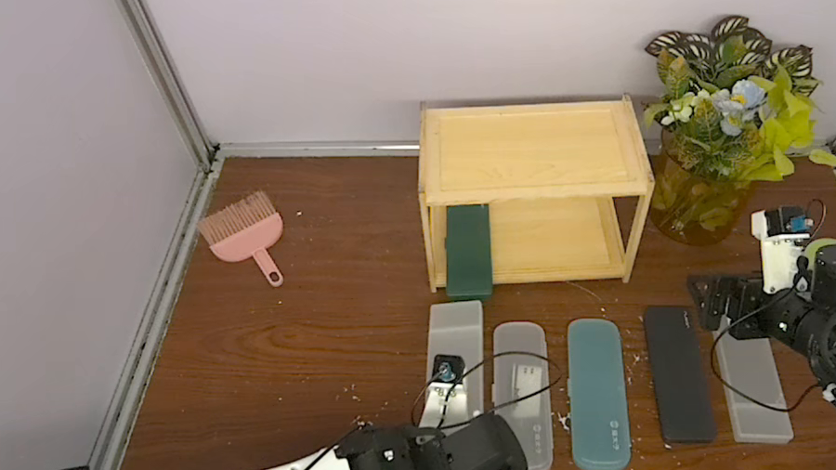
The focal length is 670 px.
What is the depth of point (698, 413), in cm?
91.0
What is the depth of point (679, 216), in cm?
111.1
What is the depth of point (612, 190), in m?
0.89
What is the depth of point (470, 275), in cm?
100.8
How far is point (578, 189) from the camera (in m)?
0.89
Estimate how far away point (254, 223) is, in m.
1.13
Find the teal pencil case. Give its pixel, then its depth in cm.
(602, 434), 88.0 cm
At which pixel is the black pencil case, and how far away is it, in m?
(685, 393), 0.925 m
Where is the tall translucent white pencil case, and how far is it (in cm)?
(759, 400), 70.1 cm
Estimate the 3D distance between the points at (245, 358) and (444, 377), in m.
0.41
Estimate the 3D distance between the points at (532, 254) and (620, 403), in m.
0.26
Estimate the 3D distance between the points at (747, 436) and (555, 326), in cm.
29.1
